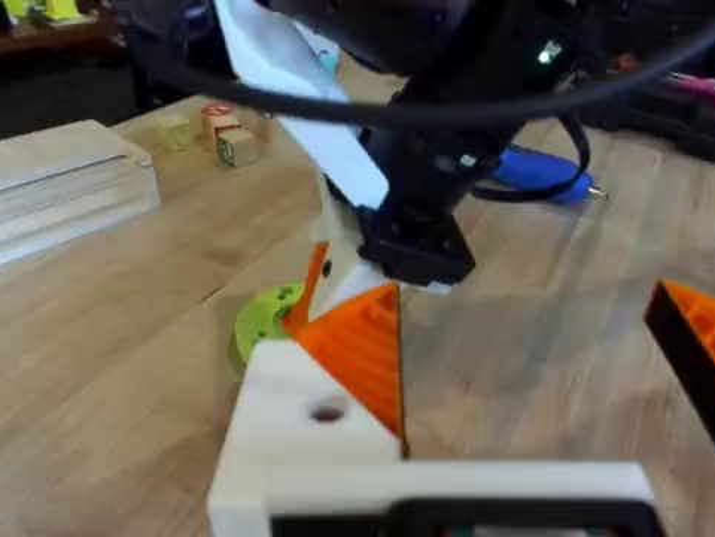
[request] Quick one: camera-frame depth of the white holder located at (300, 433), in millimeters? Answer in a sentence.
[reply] The distance between the lens and the white holder located at (300, 433) is 107 mm.
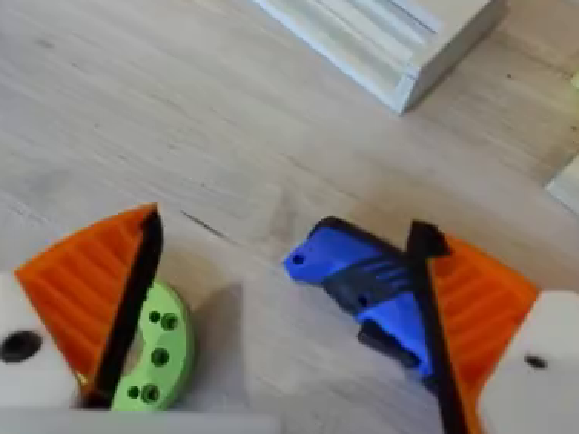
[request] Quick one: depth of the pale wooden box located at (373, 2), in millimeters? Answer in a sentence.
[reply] The distance between the lens and the pale wooden box located at (373, 2) is 353 mm.
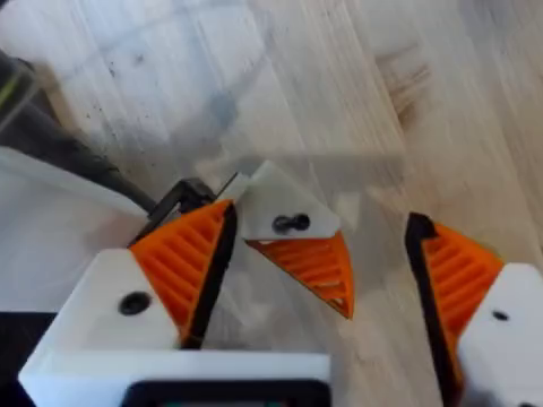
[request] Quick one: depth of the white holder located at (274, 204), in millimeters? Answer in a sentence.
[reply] The distance between the lens and the white holder located at (274, 204) is 216 mm.
